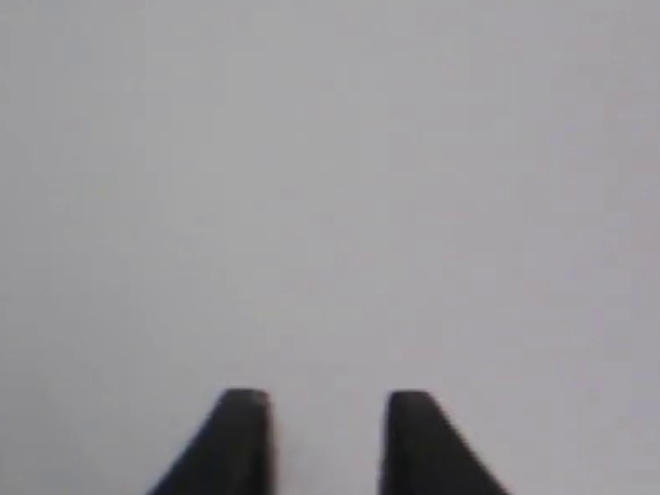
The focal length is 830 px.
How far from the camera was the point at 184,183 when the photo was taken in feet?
1.87

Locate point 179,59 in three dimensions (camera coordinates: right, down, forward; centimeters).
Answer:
(-10.3, -12.8, 56.4)

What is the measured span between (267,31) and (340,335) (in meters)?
0.21

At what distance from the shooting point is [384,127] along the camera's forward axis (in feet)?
1.75

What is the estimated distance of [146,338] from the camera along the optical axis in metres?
0.59

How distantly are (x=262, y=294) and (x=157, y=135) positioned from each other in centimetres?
13.2

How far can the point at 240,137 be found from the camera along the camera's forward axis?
557 millimetres

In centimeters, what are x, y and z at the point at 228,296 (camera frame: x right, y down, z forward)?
(-6.9, 3.3, 56.7)

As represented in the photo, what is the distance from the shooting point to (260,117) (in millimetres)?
553

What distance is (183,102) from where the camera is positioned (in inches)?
22.27

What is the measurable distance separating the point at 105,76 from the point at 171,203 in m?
0.10

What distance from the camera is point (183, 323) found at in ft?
1.89

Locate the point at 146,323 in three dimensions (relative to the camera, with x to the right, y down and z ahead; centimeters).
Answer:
(-12.9, 5.3, 58.5)

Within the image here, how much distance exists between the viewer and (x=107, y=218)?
1.925 feet

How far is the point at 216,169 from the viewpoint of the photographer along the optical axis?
0.56 meters

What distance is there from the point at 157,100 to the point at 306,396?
226 mm
